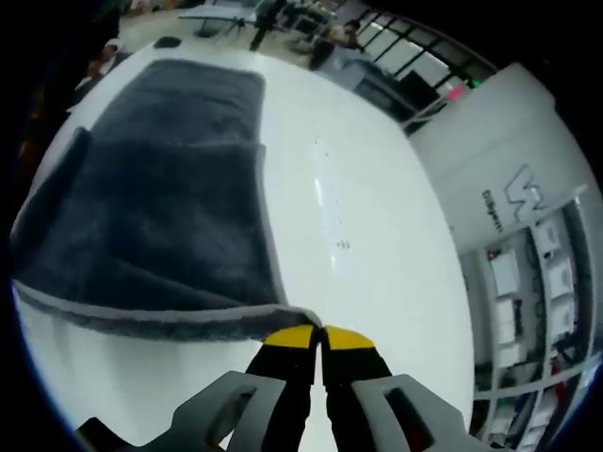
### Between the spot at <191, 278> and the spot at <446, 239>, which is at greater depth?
the spot at <446, 239>

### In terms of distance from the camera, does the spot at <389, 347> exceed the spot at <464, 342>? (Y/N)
N

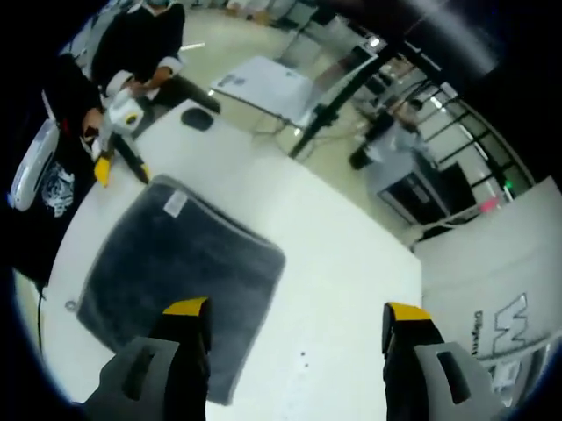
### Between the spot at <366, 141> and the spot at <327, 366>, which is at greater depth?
the spot at <366, 141>

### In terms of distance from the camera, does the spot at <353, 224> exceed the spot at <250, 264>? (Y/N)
Y

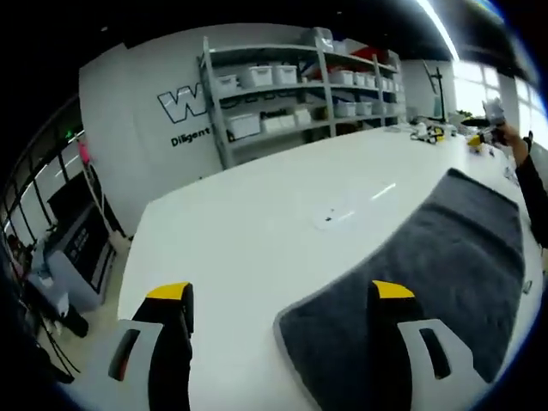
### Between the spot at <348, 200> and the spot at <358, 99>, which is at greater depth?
the spot at <358, 99>

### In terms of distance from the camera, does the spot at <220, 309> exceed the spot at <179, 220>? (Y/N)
N

